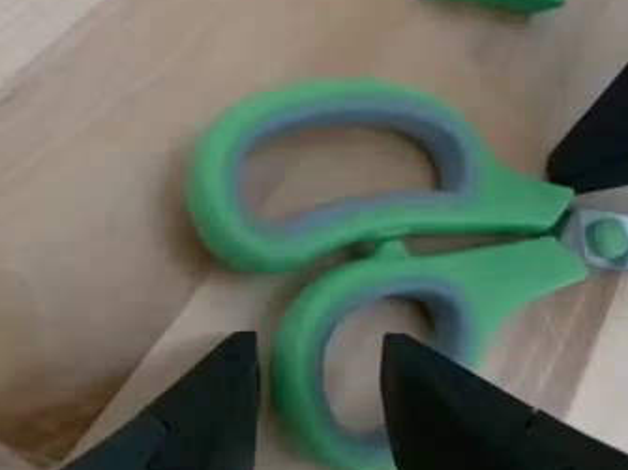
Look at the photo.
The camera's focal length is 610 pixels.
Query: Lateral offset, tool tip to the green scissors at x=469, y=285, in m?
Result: 0.032 metres to the right.
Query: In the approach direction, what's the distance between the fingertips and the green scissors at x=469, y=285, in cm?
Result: 1.7 centimetres.
